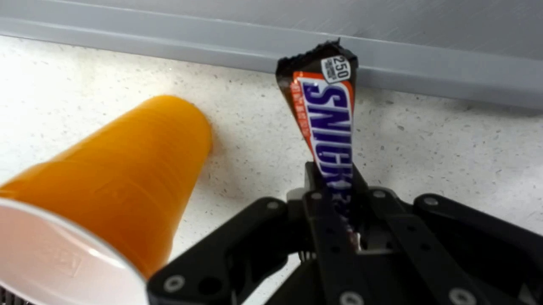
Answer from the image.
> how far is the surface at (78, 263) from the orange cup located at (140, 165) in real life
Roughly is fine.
About 0.08 m
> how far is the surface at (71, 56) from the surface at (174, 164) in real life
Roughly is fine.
About 0.12 m
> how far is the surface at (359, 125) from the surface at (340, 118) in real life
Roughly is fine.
About 0.07 m
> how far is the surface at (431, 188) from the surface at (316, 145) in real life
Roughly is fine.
About 0.12 m
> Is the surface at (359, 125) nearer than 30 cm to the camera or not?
Yes
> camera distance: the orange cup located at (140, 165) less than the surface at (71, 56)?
Yes
